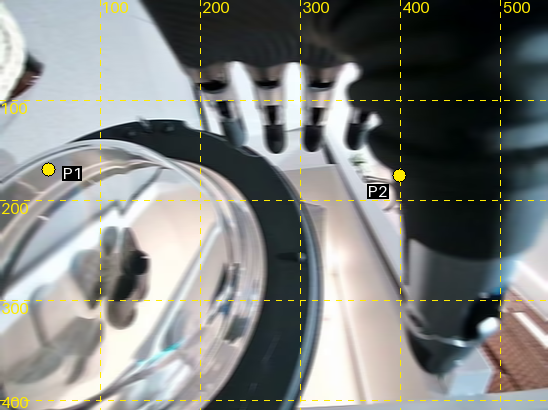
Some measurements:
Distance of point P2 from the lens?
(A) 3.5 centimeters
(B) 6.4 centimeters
B
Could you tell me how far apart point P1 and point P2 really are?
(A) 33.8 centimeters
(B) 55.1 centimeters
A
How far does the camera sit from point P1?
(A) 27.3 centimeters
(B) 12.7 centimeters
A
